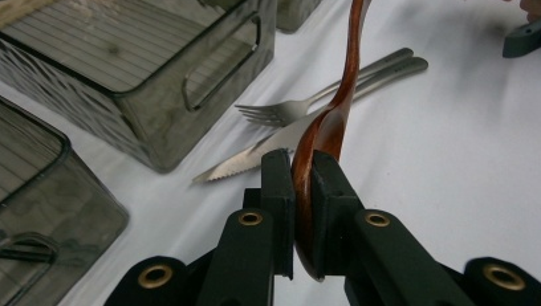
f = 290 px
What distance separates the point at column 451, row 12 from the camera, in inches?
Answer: 12.3
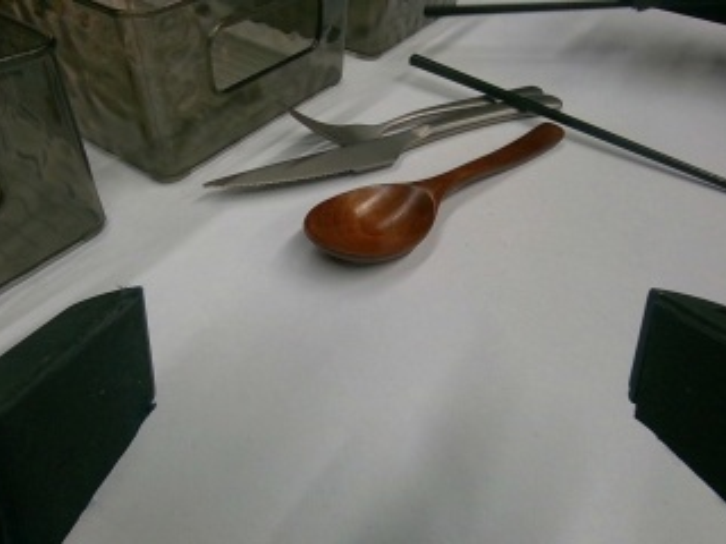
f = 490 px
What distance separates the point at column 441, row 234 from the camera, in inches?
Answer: 8.9
